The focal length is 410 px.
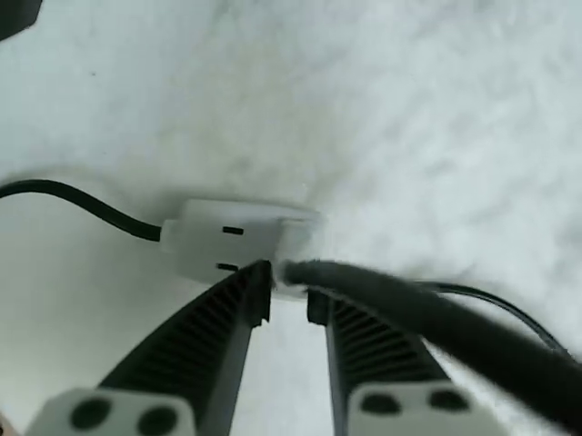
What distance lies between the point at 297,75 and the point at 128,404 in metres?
0.13

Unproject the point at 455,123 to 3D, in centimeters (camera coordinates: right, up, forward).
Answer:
(6.5, 3.4, 15.9)

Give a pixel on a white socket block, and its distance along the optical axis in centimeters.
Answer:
(232, 237), 14.9 centimeters

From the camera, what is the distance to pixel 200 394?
8.0 cm

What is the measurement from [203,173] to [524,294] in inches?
5.23

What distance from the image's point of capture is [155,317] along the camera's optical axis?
160 mm

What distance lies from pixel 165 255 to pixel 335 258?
66 mm

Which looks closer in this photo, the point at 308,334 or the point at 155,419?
the point at 155,419

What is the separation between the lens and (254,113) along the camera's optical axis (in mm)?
160

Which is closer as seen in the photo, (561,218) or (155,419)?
(155,419)

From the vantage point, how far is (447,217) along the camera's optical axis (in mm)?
160

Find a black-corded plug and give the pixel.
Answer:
(400, 303)

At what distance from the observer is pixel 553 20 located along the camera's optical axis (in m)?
0.15

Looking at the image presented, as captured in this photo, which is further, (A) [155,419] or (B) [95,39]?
(B) [95,39]

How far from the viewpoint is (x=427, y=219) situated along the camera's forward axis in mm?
161

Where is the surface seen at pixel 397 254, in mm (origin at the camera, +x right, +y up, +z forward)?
(44, -17, 161)

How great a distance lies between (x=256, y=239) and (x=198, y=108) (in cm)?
5.6

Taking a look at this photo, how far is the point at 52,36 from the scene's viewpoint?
0.516 feet

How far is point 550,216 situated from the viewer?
0.520 feet
